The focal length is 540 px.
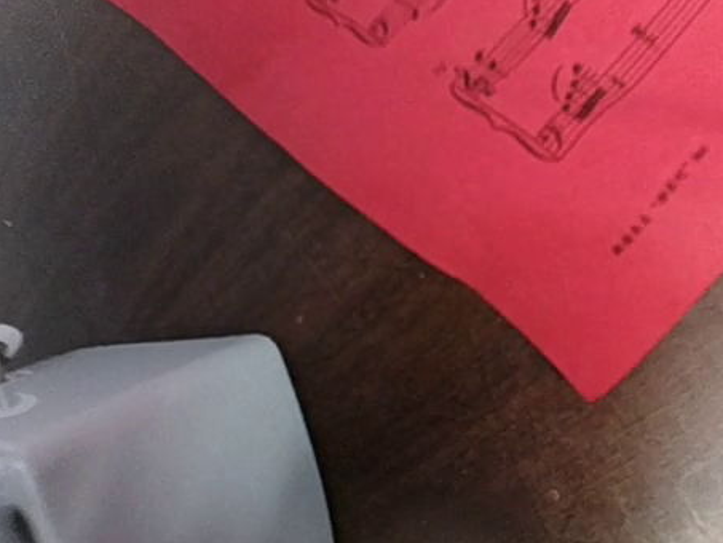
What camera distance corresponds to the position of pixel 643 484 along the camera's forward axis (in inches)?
3.61

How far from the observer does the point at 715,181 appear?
0.276 feet

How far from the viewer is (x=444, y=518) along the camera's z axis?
109 mm

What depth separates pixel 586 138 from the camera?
94 millimetres

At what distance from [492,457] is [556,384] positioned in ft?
0.07

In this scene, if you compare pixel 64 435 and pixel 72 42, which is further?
pixel 72 42

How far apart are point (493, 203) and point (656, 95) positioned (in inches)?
1.54

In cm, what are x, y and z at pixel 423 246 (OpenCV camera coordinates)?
(1.3, -0.5, 10.8)

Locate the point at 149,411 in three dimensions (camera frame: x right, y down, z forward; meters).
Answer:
(-0.039, 0.024, 0.090)

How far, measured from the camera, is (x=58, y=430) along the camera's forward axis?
0.249 ft

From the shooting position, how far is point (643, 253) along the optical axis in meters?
0.09

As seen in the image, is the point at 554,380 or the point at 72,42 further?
the point at 72,42

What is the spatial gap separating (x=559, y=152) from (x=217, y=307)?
8.6cm

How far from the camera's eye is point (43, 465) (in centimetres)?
7.0

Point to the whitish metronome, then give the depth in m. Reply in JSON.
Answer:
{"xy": [133, 471], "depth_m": 0.081}

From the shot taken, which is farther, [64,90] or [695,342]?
[64,90]

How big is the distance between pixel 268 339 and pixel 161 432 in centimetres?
3.9

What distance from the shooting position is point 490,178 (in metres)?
0.10
